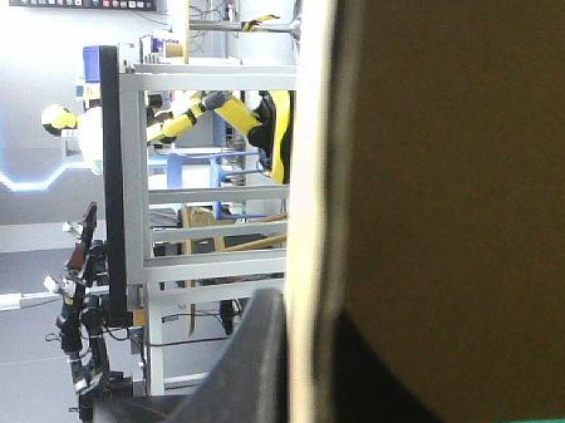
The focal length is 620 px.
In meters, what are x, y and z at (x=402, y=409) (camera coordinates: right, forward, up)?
(0.014, 0.077, -0.024)

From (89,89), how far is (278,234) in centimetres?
144.3

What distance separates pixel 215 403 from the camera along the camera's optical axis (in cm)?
8.0

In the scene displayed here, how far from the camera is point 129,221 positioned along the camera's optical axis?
1.746 metres

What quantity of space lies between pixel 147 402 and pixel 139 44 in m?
2.074

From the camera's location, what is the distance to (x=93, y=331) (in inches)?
77.00

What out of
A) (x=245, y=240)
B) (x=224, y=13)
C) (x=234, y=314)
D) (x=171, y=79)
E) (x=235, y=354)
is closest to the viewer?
(x=235, y=354)

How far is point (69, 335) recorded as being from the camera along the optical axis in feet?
6.288

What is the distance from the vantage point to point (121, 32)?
5.470 m

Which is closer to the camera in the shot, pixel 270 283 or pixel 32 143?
pixel 270 283

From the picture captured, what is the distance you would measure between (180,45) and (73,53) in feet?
8.598

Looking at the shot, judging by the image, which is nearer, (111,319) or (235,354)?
(235,354)

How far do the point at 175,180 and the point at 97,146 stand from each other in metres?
2.569

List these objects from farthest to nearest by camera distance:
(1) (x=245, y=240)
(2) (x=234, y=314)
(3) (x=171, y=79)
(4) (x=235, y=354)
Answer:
(1) (x=245, y=240), (2) (x=234, y=314), (3) (x=171, y=79), (4) (x=235, y=354)

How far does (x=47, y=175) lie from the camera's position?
5.724 m

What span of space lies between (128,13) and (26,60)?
38.35 inches

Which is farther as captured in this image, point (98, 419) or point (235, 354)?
point (98, 419)

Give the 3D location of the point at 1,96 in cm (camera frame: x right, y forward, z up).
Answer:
(-246.3, 546.6, 102.0)

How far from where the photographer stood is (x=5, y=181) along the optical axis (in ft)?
18.653

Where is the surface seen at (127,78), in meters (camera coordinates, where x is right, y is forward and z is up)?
(-0.414, 1.646, 0.357)

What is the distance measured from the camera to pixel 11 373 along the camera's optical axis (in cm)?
373.8

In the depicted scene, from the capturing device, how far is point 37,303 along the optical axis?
2.220 m

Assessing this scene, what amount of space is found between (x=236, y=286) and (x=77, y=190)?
13.753 ft
